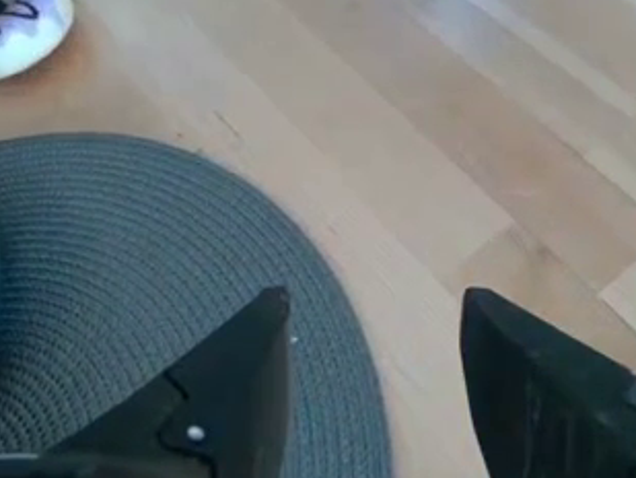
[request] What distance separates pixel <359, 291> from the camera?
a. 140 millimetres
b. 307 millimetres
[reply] b
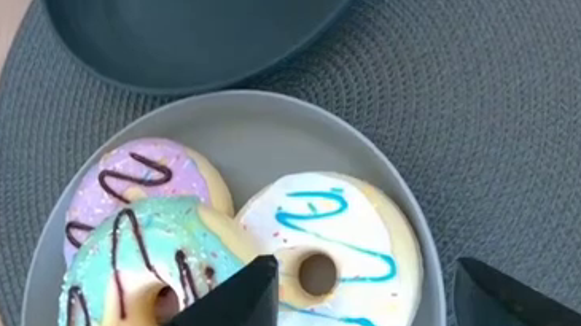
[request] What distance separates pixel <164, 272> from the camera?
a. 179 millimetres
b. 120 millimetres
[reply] a
